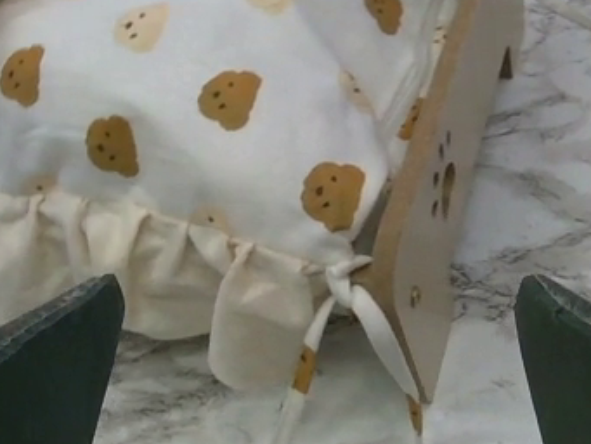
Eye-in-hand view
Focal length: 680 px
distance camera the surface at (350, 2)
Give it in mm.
about 430 mm

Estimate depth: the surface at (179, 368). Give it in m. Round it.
about 0.51 m

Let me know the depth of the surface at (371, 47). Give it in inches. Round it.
about 17 in

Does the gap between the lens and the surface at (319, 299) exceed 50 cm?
no

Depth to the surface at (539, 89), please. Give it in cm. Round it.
about 58 cm

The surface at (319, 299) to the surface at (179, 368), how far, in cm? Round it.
about 18 cm

